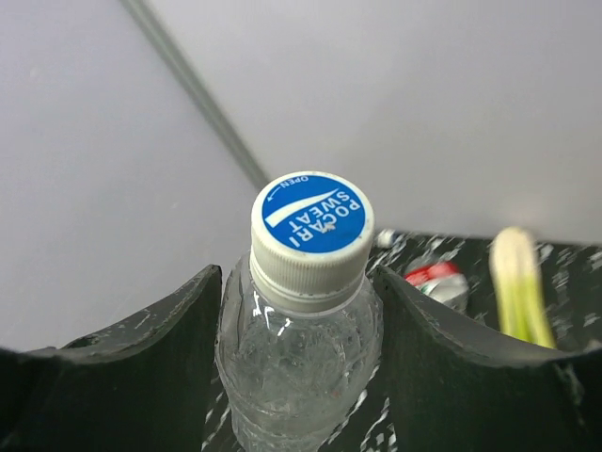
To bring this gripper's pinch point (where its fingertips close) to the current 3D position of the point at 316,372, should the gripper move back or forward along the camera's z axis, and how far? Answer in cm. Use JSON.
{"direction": "back", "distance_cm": 2.9}

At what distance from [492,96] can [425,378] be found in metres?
0.46

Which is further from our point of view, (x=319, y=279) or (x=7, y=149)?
(x=7, y=149)

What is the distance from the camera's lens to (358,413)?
529 mm

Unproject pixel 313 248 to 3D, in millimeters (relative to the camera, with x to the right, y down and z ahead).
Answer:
(2, 4, 92)

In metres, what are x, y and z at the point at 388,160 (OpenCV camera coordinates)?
(0.143, -0.118, 0.626)

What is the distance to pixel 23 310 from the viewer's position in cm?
57.2

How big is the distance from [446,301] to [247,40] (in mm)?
517

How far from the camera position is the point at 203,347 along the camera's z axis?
11.6 cm

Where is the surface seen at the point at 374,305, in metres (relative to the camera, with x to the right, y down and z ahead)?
(0.024, 0.026, 0.126)

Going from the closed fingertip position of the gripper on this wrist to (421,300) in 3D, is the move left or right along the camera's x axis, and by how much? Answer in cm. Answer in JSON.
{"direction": "right", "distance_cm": 3.5}

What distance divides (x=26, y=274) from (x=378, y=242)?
61.1 centimetres

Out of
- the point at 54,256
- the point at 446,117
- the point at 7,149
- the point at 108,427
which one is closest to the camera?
the point at 108,427

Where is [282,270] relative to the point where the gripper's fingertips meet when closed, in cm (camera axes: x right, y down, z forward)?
(-0.4, -0.9, -5.4)

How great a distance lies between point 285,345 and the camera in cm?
11.5

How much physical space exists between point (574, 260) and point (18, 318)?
0.85m

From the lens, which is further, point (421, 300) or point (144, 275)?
point (144, 275)

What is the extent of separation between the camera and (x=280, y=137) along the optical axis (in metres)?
0.73

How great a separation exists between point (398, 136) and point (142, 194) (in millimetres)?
471

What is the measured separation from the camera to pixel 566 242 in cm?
55.8

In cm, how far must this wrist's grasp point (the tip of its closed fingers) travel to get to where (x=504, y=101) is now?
42.7

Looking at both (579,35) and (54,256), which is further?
(54,256)

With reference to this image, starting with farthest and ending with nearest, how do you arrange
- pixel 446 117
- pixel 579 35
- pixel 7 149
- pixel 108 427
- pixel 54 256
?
1. pixel 54 256
2. pixel 7 149
3. pixel 446 117
4. pixel 579 35
5. pixel 108 427

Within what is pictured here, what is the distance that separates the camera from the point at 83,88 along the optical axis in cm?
60.8

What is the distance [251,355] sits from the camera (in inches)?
4.73

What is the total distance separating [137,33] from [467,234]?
0.70 metres

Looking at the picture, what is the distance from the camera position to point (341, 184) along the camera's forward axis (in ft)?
0.36
